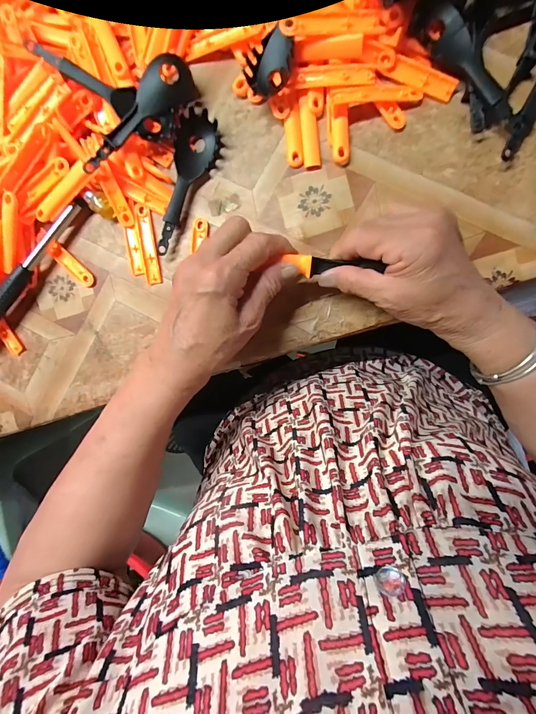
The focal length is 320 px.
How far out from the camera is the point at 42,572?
0.254 meters

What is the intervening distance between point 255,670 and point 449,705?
0.249 feet

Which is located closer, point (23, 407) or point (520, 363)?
point (520, 363)

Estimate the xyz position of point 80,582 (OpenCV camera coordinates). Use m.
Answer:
(-0.138, 0.166, 0.238)

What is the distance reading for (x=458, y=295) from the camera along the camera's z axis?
22.2 centimetres

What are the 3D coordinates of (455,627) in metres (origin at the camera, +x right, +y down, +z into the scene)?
(0.078, 0.113, 0.135)

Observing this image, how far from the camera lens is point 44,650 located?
0.633ft

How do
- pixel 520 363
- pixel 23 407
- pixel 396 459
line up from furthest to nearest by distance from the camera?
pixel 23 407
pixel 520 363
pixel 396 459

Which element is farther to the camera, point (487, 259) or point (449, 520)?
point (487, 259)

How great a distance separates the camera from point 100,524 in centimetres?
25.6

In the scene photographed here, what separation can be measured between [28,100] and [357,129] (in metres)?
0.288

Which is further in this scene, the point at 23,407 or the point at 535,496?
the point at 23,407

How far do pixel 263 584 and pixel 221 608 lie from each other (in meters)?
0.025

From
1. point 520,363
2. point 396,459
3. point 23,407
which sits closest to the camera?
point 396,459

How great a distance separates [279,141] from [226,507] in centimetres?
30.8

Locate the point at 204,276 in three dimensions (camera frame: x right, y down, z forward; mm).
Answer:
(-43, -55, 221)

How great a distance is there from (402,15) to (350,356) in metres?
0.305

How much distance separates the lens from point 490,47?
0.851ft

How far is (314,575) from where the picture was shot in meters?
0.166

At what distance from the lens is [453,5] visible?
0.804 feet

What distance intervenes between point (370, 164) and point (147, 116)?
19.9 centimetres

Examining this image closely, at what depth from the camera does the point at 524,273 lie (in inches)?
10.79

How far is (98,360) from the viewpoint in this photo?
1.087 ft
